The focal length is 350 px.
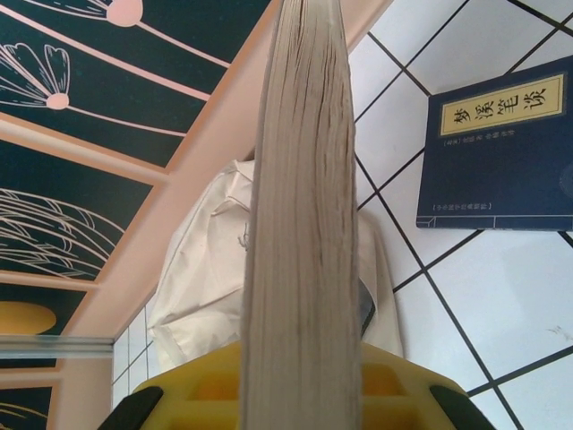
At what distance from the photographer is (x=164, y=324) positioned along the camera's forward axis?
0.563 meters

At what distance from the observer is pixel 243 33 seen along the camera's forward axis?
44.6 cm

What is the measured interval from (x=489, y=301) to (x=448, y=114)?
0.558 feet

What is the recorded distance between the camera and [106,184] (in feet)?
1.861

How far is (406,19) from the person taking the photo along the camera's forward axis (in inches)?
15.91

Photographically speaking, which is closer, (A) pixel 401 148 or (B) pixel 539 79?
(B) pixel 539 79

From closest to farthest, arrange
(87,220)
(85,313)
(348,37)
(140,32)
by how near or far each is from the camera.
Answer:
(140,32) < (348,37) < (87,220) < (85,313)

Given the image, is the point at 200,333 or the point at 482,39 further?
the point at 200,333

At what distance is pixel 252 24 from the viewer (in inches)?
17.39

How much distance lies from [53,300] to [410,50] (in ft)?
2.704

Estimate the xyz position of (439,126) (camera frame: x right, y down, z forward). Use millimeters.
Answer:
(144, -86, 331)

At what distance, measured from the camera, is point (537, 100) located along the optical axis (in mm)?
270

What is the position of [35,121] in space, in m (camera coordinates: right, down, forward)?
(-0.331, -0.128, 0.461)

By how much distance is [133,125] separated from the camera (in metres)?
0.503

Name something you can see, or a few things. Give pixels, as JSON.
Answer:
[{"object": "book", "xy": [300, 206]}]

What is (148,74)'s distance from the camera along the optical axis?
455 millimetres

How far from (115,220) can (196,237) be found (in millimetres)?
199

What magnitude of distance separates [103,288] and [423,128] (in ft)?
2.367
